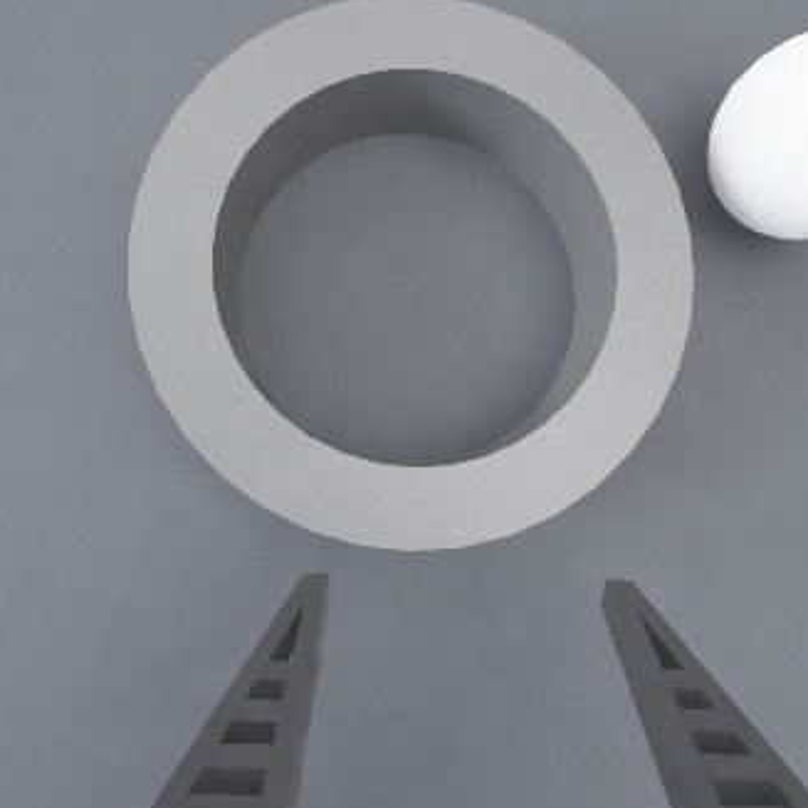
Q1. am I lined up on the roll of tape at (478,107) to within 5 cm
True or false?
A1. False

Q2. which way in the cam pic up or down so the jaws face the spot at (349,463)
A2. up

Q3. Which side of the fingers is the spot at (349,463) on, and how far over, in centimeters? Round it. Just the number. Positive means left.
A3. +2

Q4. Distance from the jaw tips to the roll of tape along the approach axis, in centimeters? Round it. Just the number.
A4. 6

